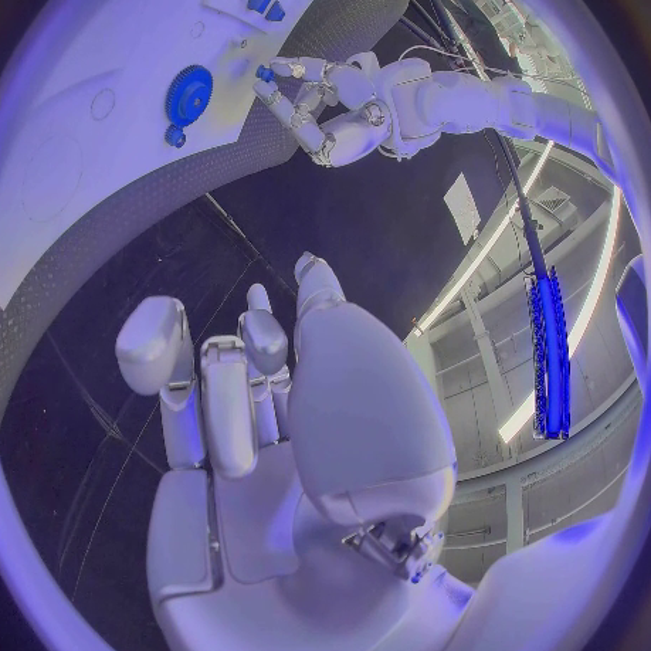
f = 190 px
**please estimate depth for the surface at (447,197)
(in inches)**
Around 33.7 inches.

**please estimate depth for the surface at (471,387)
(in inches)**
Around 86.4 inches.

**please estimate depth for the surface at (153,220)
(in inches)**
Around 7.9 inches.

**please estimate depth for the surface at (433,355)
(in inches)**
Around 112.0 inches.

